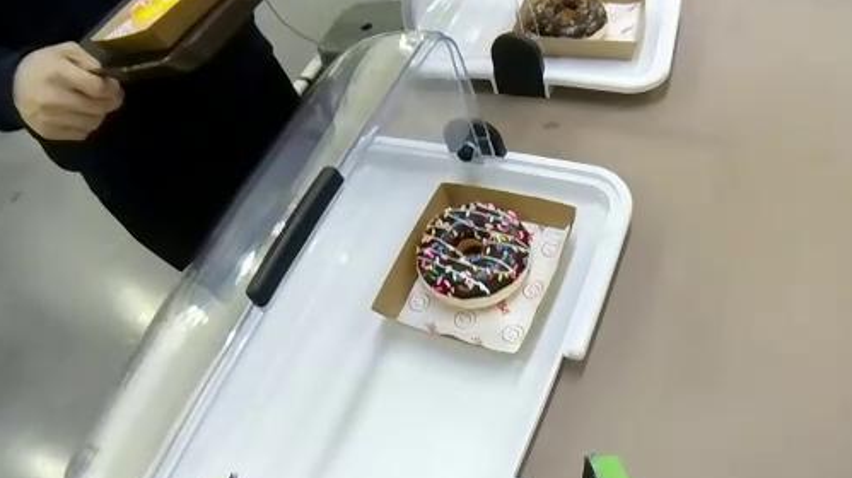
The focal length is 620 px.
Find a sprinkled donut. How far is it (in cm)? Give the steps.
Pixel: (473, 246)
Opposite edges: (422, 237), (526, 272)
Size in the image = √((526 - 422)² + (272 - 237)²) = 110 px
Actual size ≈ 9.1 cm
Depth = focal length · actual size / size in the image = 620 · 9.1 / 110 = 51.3 cm
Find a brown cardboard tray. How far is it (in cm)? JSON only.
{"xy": [533, 209], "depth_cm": 51.6}
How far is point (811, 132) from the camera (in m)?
0.50
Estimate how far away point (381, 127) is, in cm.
40.1
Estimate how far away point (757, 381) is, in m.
0.41
